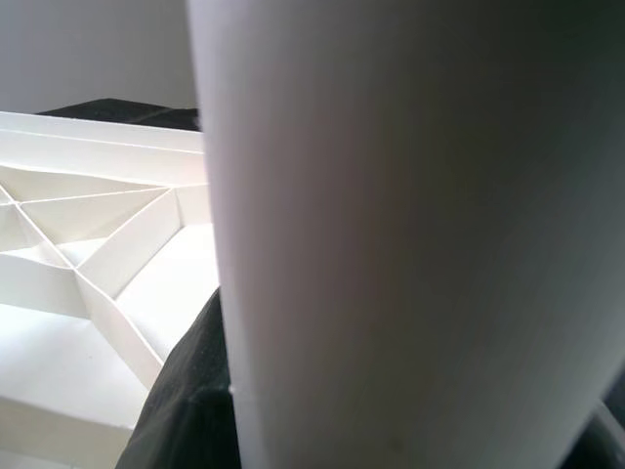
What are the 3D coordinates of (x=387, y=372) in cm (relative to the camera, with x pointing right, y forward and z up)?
(1.1, 6.0, -2.2)

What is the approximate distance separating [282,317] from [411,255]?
0.022 metres

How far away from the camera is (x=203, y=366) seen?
0.220 ft

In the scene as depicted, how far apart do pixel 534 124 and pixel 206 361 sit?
2.40 inches

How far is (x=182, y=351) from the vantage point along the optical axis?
0.072 meters

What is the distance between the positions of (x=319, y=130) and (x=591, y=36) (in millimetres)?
33

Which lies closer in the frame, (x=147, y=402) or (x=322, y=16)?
(x=322, y=16)

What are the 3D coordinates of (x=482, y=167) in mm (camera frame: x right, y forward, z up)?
(21, 50, 8)

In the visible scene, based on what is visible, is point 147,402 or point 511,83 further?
point 147,402

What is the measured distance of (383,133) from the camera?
0.050 meters

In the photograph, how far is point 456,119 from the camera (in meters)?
0.048

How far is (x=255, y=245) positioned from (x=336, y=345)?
2.0cm

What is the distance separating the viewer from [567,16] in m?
0.044

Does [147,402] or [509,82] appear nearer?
[509,82]

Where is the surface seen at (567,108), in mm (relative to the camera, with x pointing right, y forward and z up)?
(31, 48, 15)

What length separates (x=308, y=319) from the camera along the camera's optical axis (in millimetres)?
60

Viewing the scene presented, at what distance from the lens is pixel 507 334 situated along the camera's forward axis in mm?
58

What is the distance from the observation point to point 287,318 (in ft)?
0.203

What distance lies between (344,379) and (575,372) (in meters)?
0.037

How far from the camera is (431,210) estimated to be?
0.052 meters
